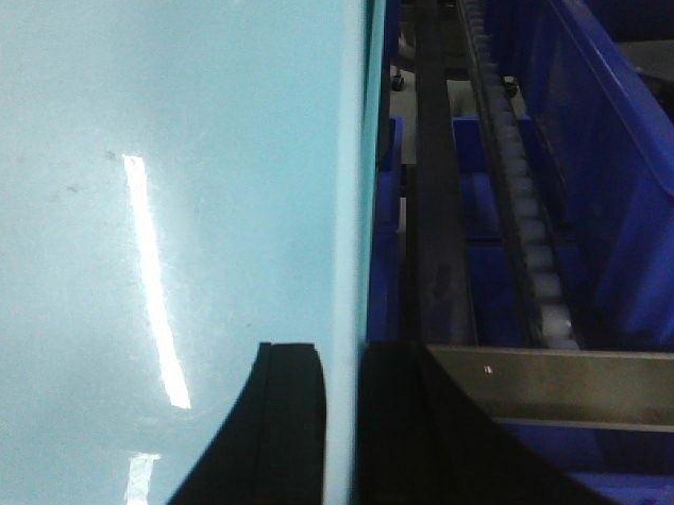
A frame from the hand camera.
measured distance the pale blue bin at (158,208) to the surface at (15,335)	71 mm
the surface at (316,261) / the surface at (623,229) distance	278 mm
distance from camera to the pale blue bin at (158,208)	207 mm
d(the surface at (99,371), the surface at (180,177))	79 mm
